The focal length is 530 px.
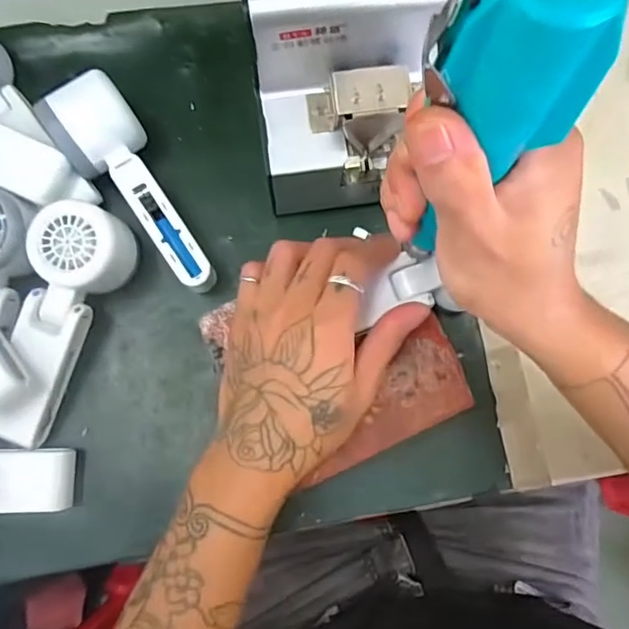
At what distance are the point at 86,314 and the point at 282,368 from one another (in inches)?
6.39

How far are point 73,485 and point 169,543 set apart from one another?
0.113m

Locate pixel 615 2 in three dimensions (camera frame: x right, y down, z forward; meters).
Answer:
(0.075, -0.078, 0.132)

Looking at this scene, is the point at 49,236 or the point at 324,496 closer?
the point at 49,236

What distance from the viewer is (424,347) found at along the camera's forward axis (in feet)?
1.151

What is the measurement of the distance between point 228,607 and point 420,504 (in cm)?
15.3

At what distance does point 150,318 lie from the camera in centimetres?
38.7

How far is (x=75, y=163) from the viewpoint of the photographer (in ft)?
1.187

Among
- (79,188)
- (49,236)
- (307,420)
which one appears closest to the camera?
(307,420)

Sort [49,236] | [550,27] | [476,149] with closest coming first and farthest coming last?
[550,27] < [476,149] < [49,236]

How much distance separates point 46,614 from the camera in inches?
29.60

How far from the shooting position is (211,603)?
287mm

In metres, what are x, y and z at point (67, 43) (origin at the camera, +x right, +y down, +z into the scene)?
(-0.191, -0.210, 0.414)

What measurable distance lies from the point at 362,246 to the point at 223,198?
0.149 metres

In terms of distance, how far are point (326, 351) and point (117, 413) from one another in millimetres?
189

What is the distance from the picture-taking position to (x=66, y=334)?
35.3 centimetres

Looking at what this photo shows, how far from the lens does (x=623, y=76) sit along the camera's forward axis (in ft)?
1.385

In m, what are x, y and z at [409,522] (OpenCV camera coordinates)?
(0.096, 0.209, 0.534)

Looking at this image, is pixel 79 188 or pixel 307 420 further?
pixel 79 188

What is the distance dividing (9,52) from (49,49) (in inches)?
1.12

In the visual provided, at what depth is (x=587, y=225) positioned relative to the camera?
410 mm

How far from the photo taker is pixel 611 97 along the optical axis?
0.417 metres

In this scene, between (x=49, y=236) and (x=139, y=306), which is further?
(x=139, y=306)
